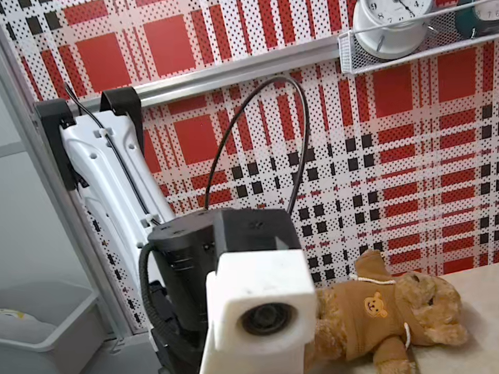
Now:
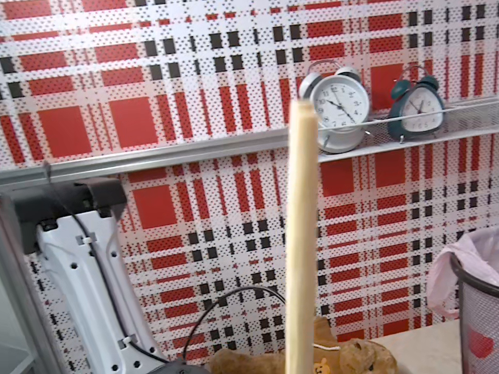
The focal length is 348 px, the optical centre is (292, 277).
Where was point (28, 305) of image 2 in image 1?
[86, 245]
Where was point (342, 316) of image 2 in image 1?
[397, 254]
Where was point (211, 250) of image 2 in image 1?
[255, 185]
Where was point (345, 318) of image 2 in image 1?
[401, 256]
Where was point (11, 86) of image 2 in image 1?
[48, 17]
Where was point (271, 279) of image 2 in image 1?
[319, 215]
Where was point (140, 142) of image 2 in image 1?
[178, 68]
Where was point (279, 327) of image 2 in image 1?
[328, 267]
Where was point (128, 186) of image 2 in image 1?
[169, 118]
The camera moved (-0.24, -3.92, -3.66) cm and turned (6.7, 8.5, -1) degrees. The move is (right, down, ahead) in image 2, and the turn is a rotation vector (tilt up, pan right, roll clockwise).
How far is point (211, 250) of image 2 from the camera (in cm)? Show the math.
Match in image 1: (255, 185)
Lens distortion: small, but non-square pixels can throw off triangulation
Estimated depth ≈ 70.7 cm
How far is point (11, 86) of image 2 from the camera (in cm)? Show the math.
Match in image 1: (48, 17)
Lens distortion: small, but non-square pixels can throw off triangulation
Estimated depth ≈ 56.6 cm
